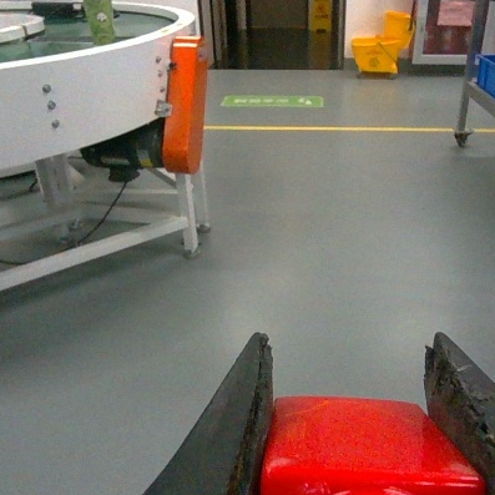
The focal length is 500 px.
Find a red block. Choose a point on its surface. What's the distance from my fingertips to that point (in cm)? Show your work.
Where the fingertips would meet: pixel (340, 335), depth ≈ 10.1 cm
Red block: pixel (341, 453), depth ≈ 7.6 cm
Forward = object depth − fingertip depth = 7.6 − 10.1 = -2.5 cm
Right of the fingertips ≈ -0.2 cm
Down from the fingertips ≈ 1.2 cm
Total distance = √(forward² + right² + down²) = √((-2.5)² + (-0.2)² + 1.2²) = 2.8 cm
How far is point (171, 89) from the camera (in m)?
1.59
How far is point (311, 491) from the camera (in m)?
0.07
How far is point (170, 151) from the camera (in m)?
1.59
